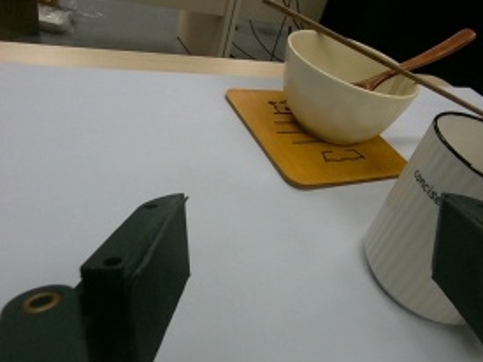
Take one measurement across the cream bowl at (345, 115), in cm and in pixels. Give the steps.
True size ≈ 9.9 cm
Edges: (284, 67), (393, 122)
Size in pixels = √((393 − 284)² + (122 − 67)²) = 122 px
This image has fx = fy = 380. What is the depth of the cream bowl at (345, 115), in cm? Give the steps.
Distance from the camera = focal length × true size ÷ size in pixels = 380 × 9.9 ÷ 122 = 30.8 cm
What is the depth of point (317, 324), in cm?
19.7
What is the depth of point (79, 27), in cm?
186.9
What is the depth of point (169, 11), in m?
2.39
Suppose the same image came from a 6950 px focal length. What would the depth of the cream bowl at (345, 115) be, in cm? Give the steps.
Distance from the camera = focal length × true size ÷ size in pixels = 6950 × 9.9 ÷ 122 = 564.0 cm
